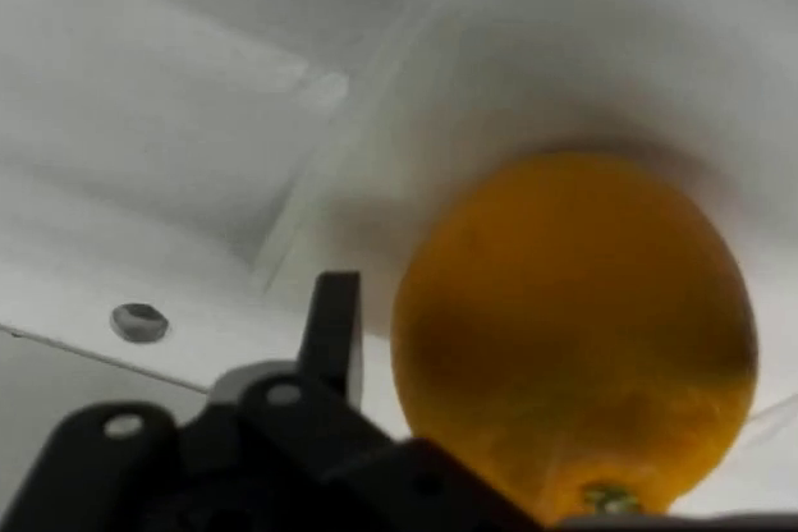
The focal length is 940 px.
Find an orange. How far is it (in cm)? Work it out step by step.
Pixel: (572, 311)
Edge pixels: (432, 231), (731, 441)
Size in the image = √((731 − 432)² + (441 − 231)²) = 365 px
Actual size ≈ 5.9 cm
Depth = focal length × actual size / size in the image = 940 × 5.9 / 365 = 15.2 cm
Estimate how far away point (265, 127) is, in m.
0.178
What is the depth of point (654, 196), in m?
0.158
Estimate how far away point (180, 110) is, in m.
0.176
